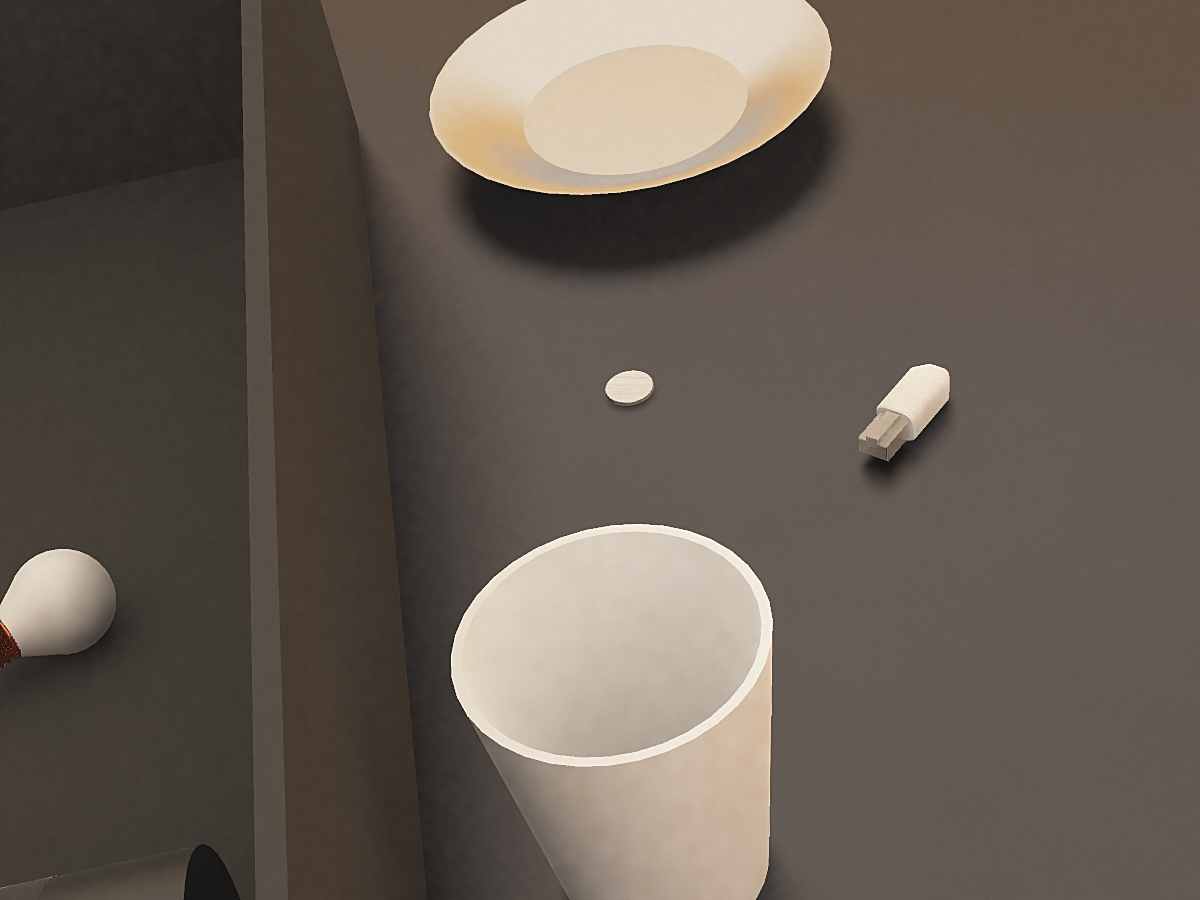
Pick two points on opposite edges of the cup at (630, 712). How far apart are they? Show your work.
Real size ≈ 8.1 cm
Edges: (466, 712), (770, 712)
Size in the image = 770 - 466 = 304 px
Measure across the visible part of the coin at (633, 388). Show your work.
Real size ≈ 1.8 cm
Edges: (605, 388), (653, 388)
Size in the image = 653 - 605 = 48 px
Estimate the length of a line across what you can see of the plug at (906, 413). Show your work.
Real size ≈ 1.7 cm
Edges: (886, 396), (923, 428)
Size in the image = sqrt((923 - 886)^2 + (428 - 396)^2) = 49 px
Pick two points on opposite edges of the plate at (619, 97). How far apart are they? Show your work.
Real size ≈ 17.0 cm
Edges: (430, 97), (813, 97)
Size in the image = 813 - 430 = 383 px
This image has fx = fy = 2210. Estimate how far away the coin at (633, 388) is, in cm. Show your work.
Depth = focal length * real size / size in the image = 2210 * 1.8 / 48 = 82.9 cm
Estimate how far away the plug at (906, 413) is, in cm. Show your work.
Depth = focal length * real size / size in the image = 2210 * 1.7 / 49 = 76.7 cm
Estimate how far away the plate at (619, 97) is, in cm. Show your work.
Depth = focal length * real size / size in the image = 2210 * 17.0 / 383 = 98.1 cm
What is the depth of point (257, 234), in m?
0.643
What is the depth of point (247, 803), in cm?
70.4
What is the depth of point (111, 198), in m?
0.982
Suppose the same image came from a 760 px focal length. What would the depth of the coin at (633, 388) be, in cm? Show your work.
Depth = focal length * real size / size in the image = 760 * 1.8 / 48 = 28.5 cm
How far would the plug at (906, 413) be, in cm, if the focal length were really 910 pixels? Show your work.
Depth = focal length * real size / size in the image = 910 * 1.7 / 49 = 31.6 cm
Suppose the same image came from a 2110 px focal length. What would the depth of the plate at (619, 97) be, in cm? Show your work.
Depth = focal length * real size / size in the image = 2110 * 17.0 / 383 = 93.7 cm
